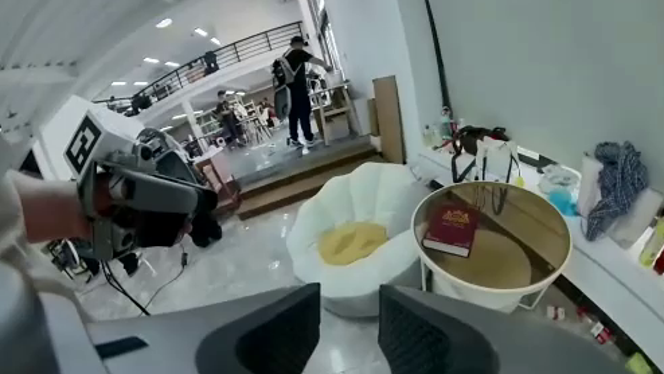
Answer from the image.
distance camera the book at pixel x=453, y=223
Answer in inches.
It's about 26 in away.
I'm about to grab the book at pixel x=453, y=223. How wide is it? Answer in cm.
About 16 cm across.
